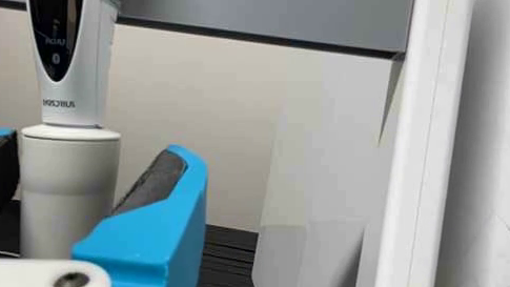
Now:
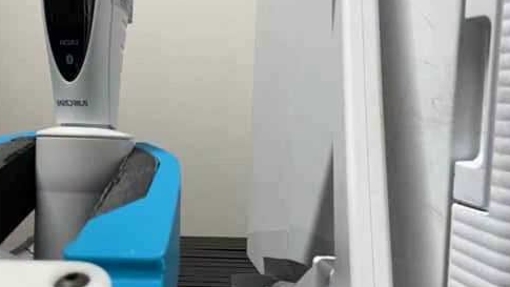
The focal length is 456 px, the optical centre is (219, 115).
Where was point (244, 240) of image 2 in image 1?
[255, 235]
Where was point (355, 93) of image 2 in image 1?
[394, 268]
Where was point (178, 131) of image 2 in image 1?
[206, 103]
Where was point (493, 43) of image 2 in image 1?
out of view
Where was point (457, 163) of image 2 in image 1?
out of view
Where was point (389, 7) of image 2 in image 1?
[471, 112]
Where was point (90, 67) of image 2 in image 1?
moved
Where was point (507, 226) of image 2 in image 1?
out of view
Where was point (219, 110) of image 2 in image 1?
[253, 87]
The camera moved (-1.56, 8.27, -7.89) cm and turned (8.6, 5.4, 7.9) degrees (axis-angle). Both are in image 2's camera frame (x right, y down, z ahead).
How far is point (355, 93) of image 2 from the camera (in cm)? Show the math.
Match in image 1: (394, 268)
Lens distortion: small
Without the rotation = (394, 268) rotated by (-8.6, -5.4, -7.9) degrees = (379, 318)
Shift in y = 318 − 93 = 225 px
Pixels from centre = 318 − 115 = 203 px
Depth = (focal length × move down − pixels from centre × move ahead) ÷ shift = (456 × 8.27 − 203 × (-7.89)) ÷ 225 = (3771.12 − (-1601.67)) ÷ 225 = 5372.79 ÷ 225 = 23.9 cm
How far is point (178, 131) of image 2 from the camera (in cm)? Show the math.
Match in image 1: (206, 103)
Lens distortion: small
Without the rotation = (206, 103) rotated by (-8.6, -5.4, -7.9) degrees = (166, 177)
Shift in y = 177 − 131 = 46 px
Pixels from centre = 177 − 115 = 62 px
Depth = (focal length × move down − pixels from centre × move ahead) ÷ shift = (456 × 8.27 − 62 × (-7.89)) ÷ 46 = (3771.12 − (-489.18)) ÷ 46 = 4260.3 ÷ 46 = 92.6 cm
